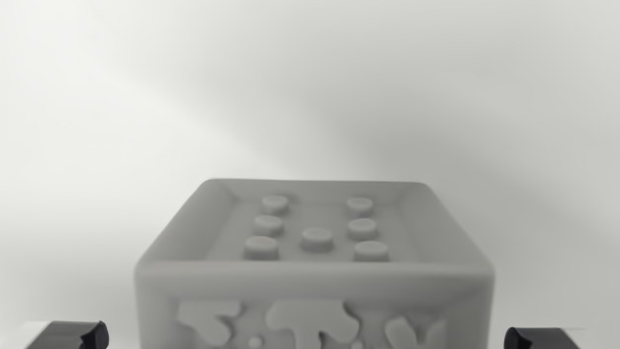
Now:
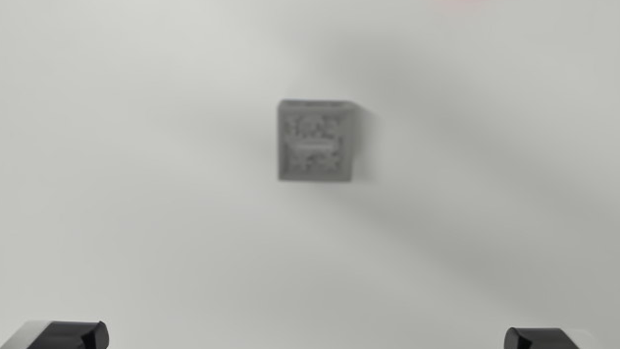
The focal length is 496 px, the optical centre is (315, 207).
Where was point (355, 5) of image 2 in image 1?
out of view
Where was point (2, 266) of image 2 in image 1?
out of view
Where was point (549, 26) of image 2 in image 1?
out of view
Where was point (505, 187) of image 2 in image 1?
out of view
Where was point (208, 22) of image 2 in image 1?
out of view
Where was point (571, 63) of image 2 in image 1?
out of view
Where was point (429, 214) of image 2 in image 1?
out of view
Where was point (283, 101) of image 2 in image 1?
[204, 190]
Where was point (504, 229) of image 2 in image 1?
out of view
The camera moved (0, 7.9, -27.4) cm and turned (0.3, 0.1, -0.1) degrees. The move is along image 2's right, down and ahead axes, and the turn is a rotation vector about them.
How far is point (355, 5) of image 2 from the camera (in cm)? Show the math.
Same point in image 1: out of view, so can't triangulate
Depth by eye ≈ 37.6 cm
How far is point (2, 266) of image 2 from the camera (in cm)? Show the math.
Same point in image 1: out of view, so can't triangulate
Depth by eye ≈ 43.9 cm
